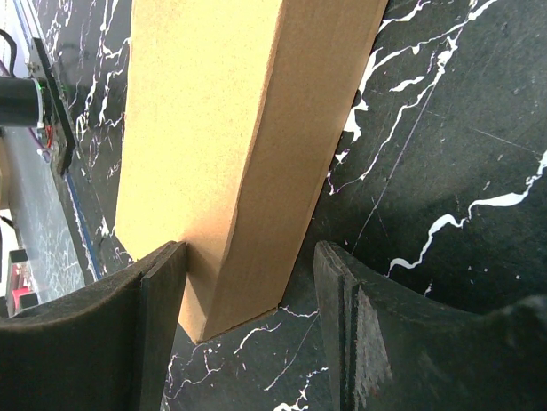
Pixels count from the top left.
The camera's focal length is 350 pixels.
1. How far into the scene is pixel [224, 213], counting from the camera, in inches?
Close to 4.9 inches.
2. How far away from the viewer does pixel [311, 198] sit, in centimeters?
The depth is 15.1 centimeters.
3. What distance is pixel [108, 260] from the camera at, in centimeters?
The depth is 37.1 centimeters.
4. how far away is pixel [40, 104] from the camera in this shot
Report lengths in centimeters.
Looks like 44.1 centimeters.
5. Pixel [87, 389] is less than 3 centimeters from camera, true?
no
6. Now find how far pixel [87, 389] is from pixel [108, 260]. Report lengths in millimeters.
It's about 338 millimeters.
